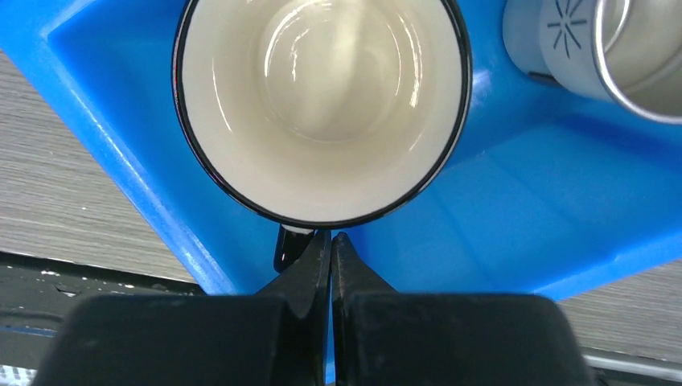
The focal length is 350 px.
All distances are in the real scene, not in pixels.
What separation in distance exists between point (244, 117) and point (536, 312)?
0.331ft

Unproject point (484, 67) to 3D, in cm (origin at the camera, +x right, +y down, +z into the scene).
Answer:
(8.2, -7.2, 19.1)

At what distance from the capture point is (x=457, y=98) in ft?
0.328

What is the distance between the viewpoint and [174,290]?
0.259m

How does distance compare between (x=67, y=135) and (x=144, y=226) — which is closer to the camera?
(x=67, y=135)

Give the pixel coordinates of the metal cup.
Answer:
(619, 48)

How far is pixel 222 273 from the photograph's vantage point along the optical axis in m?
0.132

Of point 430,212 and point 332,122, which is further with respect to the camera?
point 430,212

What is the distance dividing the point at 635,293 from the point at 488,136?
175 mm

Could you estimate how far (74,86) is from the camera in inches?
4.30

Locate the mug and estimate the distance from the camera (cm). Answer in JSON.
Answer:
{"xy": [322, 105], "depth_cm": 12.8}

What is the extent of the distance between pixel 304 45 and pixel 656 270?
28.9 cm

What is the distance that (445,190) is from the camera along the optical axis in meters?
0.194

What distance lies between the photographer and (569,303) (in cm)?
25.8

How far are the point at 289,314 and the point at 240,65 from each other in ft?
0.304

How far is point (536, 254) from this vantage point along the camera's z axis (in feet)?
0.487

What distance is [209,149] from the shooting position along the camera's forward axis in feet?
0.333

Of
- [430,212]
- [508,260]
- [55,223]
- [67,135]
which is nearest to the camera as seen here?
[508,260]

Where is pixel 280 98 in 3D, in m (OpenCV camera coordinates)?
(-0.020, -0.036, 0.125)
